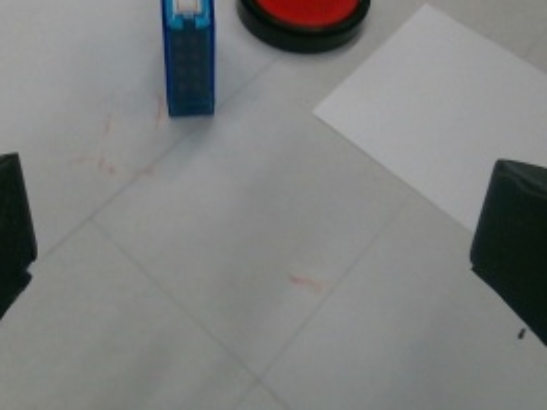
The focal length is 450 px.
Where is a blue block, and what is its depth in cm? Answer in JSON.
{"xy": [188, 44], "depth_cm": 17.8}
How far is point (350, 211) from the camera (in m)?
0.192
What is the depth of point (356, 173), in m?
0.200
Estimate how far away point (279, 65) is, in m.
0.223
